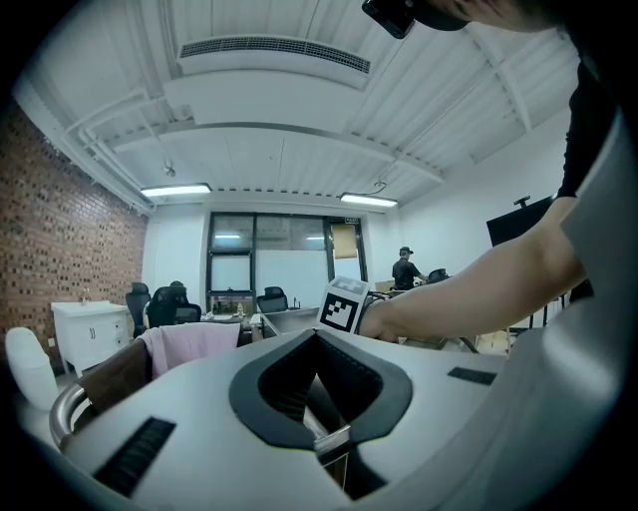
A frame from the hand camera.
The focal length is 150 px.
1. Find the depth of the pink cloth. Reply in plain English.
Approximately 31 cm.
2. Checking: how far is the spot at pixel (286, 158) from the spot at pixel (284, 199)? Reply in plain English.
Approximately 98 cm.
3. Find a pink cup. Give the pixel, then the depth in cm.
No pink cup in view, so I can't say.
